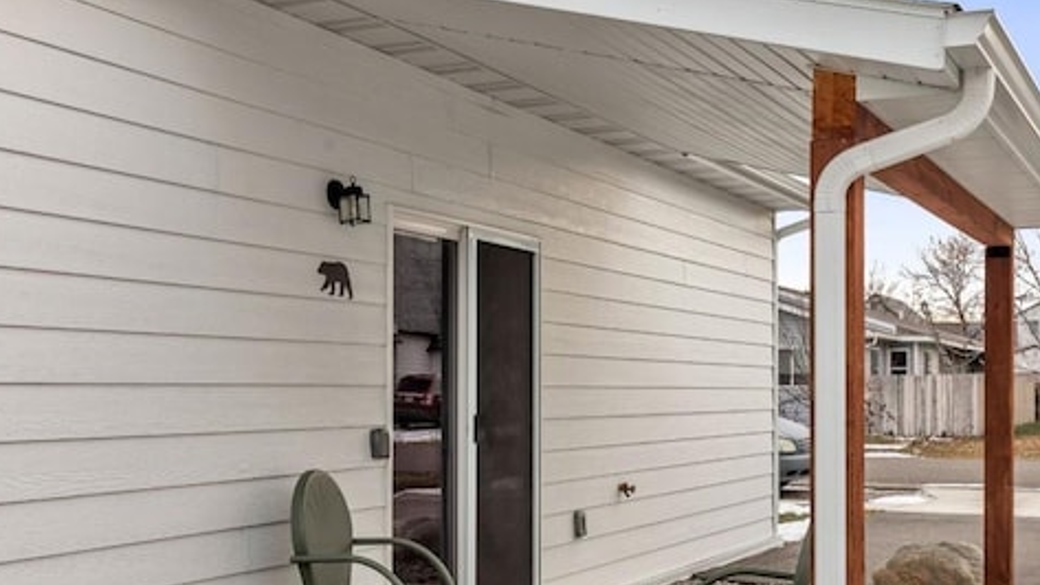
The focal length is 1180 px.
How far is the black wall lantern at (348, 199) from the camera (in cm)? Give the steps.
Opposite edges: (350, 179), (350, 226)
Real size ≈ 19.1 cm
Size in pixels = 226 − 179 = 47 px
Depth = focal length × real size ÷ size in pixels = 1180 × 19.1 ÷ 47 = 479.5 cm
